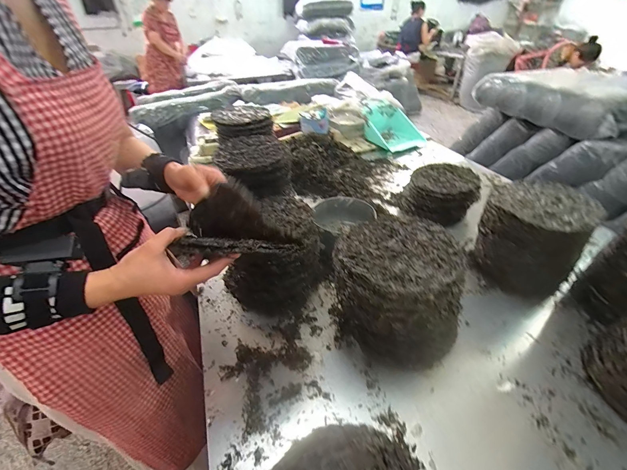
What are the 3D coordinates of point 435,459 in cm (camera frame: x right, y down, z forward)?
(18.4, 33.8, 44.6)

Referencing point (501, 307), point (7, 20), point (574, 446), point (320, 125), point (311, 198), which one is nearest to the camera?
point (7, 20)

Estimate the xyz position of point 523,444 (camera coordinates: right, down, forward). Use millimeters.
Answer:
(327, 326, 460)

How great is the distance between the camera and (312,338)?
0.610m

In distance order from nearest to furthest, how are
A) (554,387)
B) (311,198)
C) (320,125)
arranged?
(554,387), (311,198), (320,125)

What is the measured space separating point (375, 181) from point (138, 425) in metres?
1.002

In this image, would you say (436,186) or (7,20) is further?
(436,186)

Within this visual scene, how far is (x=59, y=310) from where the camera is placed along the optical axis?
12.90 inches

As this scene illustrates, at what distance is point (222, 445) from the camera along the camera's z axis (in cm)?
46.1

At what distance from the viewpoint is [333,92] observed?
78.84 inches

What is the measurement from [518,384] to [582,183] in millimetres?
1445

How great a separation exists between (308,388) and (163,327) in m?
0.299

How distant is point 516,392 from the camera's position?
0.520 meters

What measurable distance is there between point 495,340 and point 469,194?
41.8 cm

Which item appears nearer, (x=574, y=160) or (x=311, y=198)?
(x=311, y=198)

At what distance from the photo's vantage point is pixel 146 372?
54.2 centimetres

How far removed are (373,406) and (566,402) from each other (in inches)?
12.95

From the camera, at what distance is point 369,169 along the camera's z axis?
1229mm

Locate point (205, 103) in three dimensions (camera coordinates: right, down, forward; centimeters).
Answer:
(-68.0, -82.5, 185.4)

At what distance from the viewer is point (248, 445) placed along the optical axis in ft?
1.508

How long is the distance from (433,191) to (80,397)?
0.904m

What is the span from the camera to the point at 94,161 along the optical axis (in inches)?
15.45

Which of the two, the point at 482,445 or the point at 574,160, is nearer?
the point at 482,445
